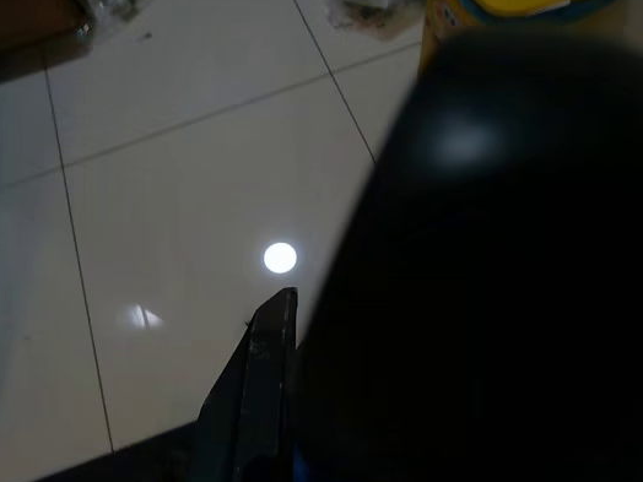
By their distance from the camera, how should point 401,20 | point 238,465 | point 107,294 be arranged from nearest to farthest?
point 238,465
point 107,294
point 401,20

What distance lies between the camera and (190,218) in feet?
2.665

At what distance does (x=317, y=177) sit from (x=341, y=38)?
0.303 metres

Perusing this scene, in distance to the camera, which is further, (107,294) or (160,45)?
(160,45)

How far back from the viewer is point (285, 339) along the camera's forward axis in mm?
84

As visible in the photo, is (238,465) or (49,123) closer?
(238,465)

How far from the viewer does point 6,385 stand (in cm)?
73.3

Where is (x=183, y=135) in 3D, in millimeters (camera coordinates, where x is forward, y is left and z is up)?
(871, 247, 188)

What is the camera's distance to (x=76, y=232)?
816 mm

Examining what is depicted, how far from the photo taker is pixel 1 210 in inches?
32.95

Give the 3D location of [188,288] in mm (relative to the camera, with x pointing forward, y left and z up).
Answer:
(771, 211, -76)

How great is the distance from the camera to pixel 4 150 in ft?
2.889

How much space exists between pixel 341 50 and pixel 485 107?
92.5 cm

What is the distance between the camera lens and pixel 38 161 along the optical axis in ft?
2.849

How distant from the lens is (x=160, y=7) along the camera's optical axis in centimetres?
99.4

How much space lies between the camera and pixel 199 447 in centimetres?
6.8

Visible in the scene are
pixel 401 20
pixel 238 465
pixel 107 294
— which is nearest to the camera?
pixel 238 465

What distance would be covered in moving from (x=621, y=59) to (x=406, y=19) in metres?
0.964

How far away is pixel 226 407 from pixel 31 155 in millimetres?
968

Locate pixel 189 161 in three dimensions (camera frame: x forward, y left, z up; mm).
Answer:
(851, 230, 139)

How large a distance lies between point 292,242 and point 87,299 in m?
0.341

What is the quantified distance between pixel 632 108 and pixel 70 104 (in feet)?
3.347

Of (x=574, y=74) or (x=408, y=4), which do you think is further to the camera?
(x=408, y=4)
